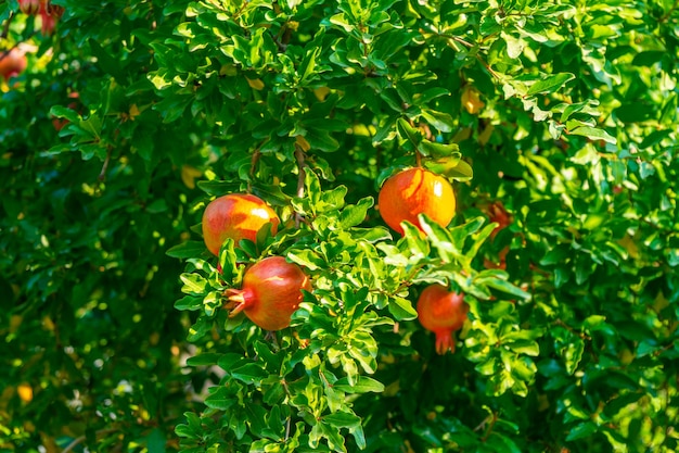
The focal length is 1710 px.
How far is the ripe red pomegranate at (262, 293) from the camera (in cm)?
170.5
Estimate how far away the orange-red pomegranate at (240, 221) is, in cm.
176.5
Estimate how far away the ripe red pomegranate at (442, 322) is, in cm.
203.4
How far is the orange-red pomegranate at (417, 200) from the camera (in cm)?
177.4
